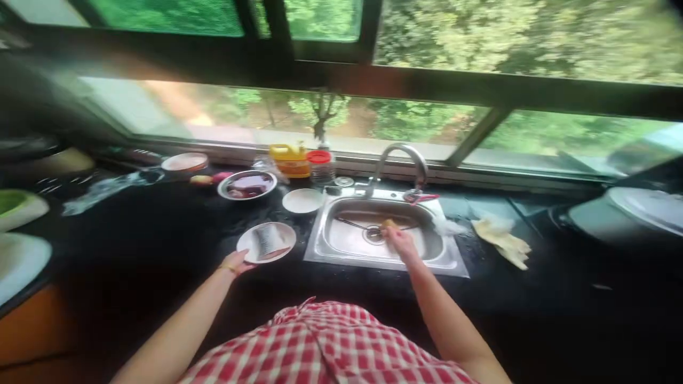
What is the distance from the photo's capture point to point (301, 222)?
2.062ft

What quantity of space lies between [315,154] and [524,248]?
34.26 inches

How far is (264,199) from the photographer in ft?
2.342

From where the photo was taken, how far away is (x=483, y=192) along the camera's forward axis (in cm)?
81.3

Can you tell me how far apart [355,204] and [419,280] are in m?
0.471

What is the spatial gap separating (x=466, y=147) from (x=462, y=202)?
309 millimetres

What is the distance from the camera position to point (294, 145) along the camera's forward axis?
0.668m

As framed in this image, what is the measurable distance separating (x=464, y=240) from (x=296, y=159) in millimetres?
737

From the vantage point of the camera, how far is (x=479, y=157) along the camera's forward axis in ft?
2.401

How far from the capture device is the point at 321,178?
2.531ft

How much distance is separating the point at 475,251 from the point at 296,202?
2.301 feet

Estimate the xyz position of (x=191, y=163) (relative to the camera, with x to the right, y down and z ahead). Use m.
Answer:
(-0.642, -0.151, 0.718)

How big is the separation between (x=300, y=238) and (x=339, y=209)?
0.272 m

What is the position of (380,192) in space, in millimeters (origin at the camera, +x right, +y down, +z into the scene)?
(169, 12, 741)

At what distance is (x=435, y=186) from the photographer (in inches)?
33.09

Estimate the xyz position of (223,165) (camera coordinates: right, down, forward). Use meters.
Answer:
(-0.593, -0.165, 0.846)

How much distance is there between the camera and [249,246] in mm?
508

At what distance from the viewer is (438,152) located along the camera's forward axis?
0.787 metres
